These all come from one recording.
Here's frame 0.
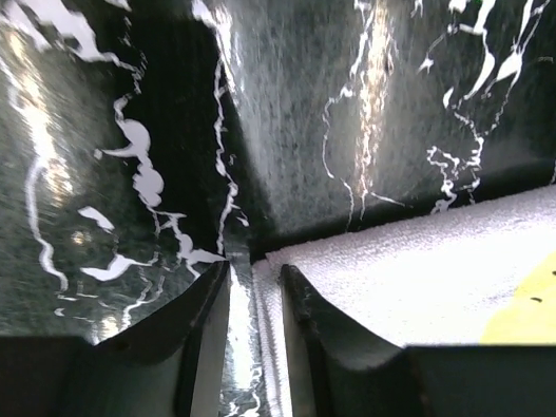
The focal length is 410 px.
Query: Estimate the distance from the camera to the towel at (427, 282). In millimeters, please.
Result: about 183 mm
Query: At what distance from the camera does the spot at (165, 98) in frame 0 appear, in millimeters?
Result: about 115 mm
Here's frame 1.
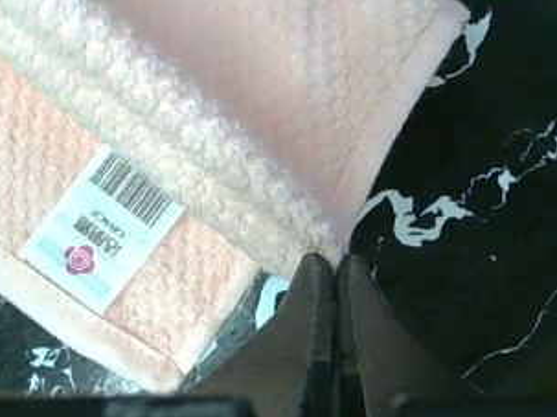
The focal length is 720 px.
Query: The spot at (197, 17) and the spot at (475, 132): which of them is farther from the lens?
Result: the spot at (475, 132)
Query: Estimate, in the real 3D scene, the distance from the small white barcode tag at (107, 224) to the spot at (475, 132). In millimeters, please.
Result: about 112 mm
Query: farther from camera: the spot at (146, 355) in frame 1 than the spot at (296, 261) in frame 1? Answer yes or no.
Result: yes
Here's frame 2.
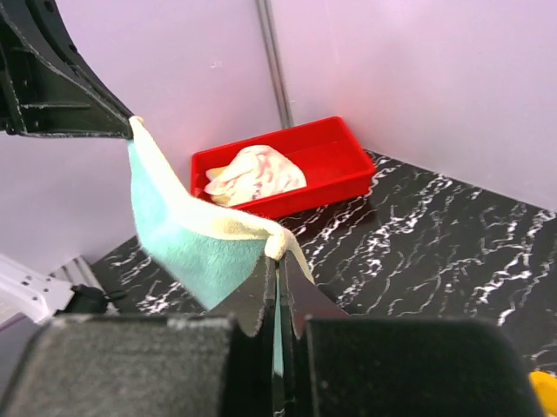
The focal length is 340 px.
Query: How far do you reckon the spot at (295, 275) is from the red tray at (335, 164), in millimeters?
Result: about 848 mm
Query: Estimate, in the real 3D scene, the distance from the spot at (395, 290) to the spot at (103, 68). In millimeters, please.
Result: about 759 mm
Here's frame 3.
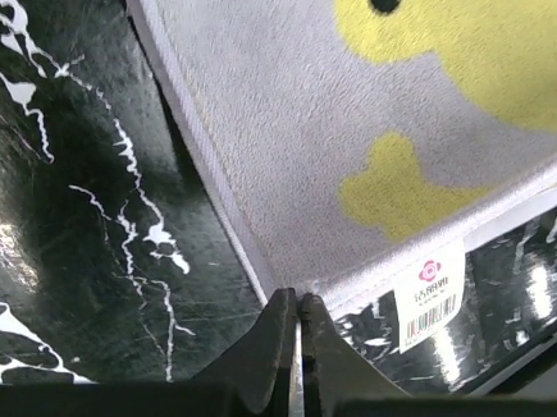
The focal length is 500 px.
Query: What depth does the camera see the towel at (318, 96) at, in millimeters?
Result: about 195 mm
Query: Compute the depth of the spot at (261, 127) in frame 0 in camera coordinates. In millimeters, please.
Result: about 128 mm
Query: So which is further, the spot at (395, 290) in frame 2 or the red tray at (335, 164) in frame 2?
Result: the red tray at (335, 164) in frame 2
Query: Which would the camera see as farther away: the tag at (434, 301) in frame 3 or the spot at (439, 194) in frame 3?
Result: the tag at (434, 301) in frame 3
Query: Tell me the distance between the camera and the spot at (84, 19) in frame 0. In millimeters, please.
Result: about 99 mm
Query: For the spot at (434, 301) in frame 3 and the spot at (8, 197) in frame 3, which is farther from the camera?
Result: the spot at (434, 301) in frame 3
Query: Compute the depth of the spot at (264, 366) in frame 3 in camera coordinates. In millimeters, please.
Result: about 87 mm
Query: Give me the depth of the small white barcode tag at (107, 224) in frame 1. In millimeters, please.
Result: about 215 mm
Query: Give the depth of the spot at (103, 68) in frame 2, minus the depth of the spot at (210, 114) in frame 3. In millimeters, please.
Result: 551 mm
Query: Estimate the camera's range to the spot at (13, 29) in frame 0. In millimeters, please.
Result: about 96 mm
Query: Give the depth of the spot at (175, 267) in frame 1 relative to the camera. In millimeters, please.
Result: about 217 mm
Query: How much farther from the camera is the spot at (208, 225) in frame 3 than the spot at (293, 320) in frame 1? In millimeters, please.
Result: 106 mm
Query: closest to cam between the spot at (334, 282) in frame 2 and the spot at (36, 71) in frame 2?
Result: the spot at (36, 71) in frame 2
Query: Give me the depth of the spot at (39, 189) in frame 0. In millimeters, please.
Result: about 116 mm
